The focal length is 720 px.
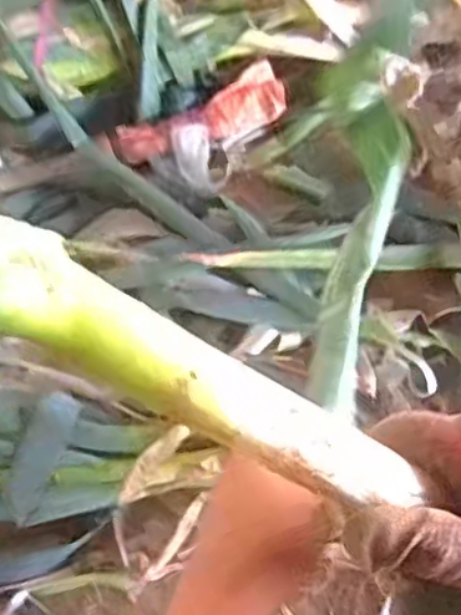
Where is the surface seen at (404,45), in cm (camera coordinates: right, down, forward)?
(20.7, -29.1, 91.1)

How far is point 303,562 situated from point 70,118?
73.2cm

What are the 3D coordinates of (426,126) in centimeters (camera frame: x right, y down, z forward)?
(23.9, -20.7, 91.2)

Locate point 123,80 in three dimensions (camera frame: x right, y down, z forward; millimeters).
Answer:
(-110, -241, 936)

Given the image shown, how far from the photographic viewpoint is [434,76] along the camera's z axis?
0.91 meters

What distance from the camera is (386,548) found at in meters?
0.23

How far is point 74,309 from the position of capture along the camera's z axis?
0.722 feet

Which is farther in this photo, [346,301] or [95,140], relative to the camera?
[95,140]

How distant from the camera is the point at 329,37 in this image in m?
0.93

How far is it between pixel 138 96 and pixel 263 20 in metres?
0.17

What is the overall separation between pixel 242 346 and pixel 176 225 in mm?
157

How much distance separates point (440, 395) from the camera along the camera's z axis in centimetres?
75.5

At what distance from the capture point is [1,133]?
0.98 metres

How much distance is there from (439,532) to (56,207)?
2.541ft

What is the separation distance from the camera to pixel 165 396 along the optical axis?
0.23 metres

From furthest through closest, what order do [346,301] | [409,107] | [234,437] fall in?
[409,107] → [346,301] → [234,437]

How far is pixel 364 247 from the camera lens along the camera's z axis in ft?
1.41

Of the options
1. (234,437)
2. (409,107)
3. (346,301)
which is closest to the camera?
(234,437)

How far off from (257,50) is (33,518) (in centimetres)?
59.3

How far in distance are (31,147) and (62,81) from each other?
0.08 metres

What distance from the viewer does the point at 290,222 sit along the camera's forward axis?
912mm

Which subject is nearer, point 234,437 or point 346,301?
point 234,437
